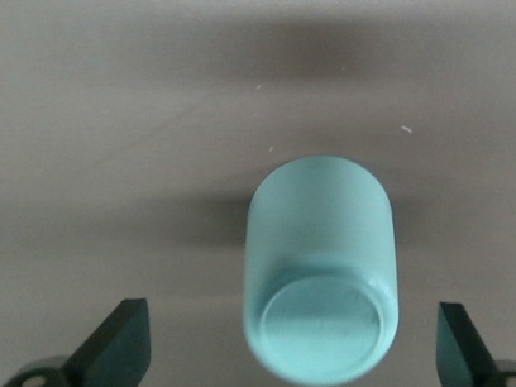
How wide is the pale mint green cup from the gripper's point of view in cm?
5.7 centimetres
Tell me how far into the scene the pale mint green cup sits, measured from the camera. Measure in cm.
16.8 centimetres
